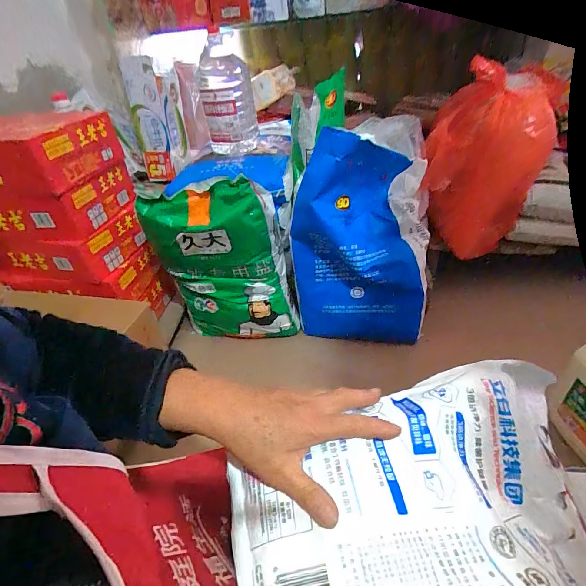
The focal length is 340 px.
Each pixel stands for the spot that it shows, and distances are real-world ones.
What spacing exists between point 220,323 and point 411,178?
0.694m

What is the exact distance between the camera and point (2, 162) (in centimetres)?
76.0

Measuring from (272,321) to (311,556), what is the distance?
2.570 feet

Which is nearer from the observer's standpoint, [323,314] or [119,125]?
[323,314]

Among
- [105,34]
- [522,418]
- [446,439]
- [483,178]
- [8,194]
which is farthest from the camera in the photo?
[105,34]

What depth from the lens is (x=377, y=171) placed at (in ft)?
2.919

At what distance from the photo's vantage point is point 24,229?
84.1 cm

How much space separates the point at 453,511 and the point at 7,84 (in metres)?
1.607

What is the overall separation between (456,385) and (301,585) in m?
0.244

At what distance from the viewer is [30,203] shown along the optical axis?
80.6 cm

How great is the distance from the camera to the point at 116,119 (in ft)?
4.784

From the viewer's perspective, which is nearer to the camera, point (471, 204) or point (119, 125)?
point (471, 204)

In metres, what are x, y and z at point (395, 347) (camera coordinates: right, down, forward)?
(0.322, 0.172, 1.065)

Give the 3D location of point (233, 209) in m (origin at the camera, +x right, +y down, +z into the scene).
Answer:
(-0.147, -0.205, 0.837)

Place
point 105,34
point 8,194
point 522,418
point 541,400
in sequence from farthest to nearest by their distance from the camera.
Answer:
point 105,34 → point 8,194 → point 541,400 → point 522,418

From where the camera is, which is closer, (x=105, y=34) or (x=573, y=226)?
(x=573, y=226)

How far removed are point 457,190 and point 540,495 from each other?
87.3 centimetres

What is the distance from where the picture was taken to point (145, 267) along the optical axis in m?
1.043

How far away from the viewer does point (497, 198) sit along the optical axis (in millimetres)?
1001

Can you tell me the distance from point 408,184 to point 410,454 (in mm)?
802

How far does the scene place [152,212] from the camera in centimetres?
82.3

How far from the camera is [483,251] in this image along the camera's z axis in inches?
41.13

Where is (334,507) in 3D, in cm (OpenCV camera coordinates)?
(3.2, 16.6, 26.3)
